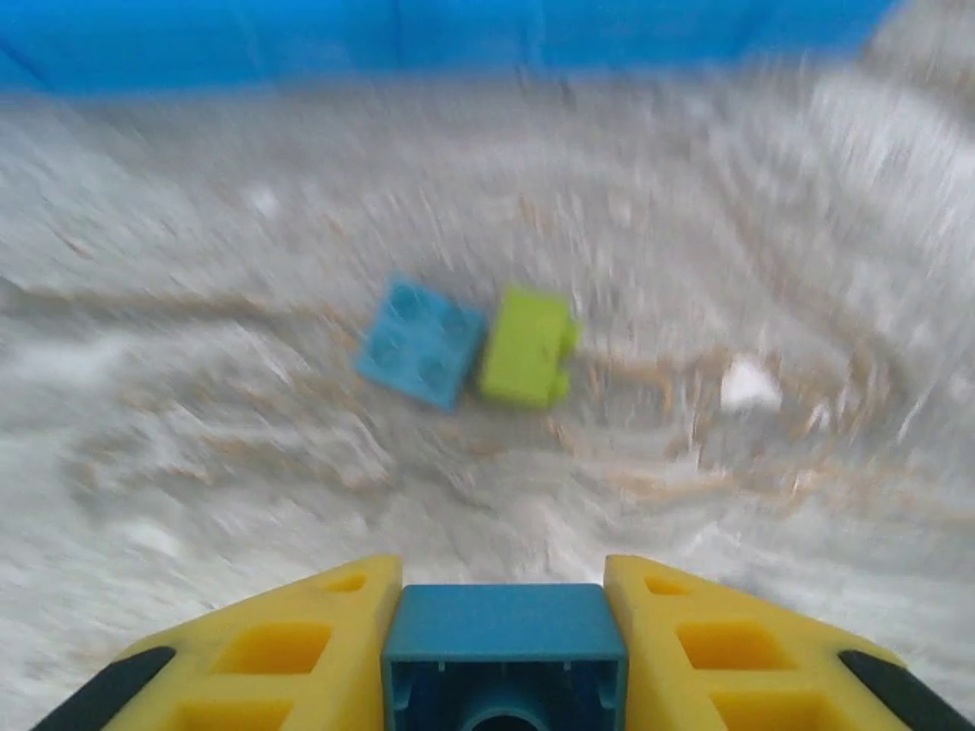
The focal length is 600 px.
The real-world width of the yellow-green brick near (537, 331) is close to 0.9in.
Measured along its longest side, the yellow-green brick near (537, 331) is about 1.3in.
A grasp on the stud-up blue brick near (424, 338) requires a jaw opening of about 1.3in.
